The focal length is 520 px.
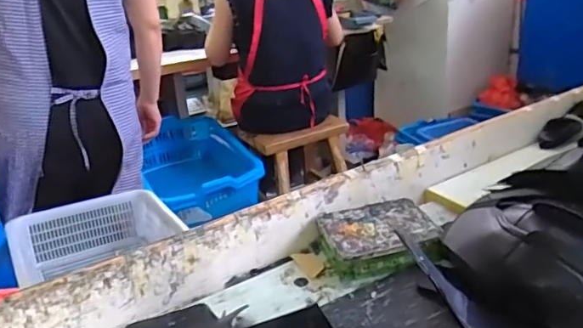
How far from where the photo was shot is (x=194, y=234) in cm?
65.2

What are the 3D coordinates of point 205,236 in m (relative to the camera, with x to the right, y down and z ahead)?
(-0.110, 0.093, 0.661)

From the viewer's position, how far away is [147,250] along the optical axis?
24.63 inches

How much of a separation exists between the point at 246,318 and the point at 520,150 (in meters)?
0.717

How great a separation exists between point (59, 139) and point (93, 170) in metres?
0.115

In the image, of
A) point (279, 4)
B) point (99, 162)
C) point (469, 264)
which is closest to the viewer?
point (469, 264)

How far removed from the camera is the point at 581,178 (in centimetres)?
61.4

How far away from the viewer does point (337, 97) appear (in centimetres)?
268.4

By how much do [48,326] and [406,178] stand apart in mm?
567

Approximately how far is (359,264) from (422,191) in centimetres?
27.5

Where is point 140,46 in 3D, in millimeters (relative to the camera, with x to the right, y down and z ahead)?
(-400, -312, 1370)

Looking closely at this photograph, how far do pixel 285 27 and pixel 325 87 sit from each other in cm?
34.3

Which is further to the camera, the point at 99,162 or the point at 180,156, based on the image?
the point at 180,156

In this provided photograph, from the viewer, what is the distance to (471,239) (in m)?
0.621

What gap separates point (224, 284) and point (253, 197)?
46.67 inches

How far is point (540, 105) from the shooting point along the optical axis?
1049 mm

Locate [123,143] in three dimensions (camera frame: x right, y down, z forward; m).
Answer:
(-0.429, -0.053, 1.323)

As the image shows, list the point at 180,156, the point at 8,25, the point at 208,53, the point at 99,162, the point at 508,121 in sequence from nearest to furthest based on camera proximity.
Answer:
the point at 508,121
the point at 8,25
the point at 99,162
the point at 208,53
the point at 180,156

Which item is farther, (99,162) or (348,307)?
(99,162)

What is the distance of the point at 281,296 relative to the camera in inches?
26.17

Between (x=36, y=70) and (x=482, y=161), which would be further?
(x=36, y=70)

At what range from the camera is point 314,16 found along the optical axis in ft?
6.214

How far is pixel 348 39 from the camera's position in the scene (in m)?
2.439
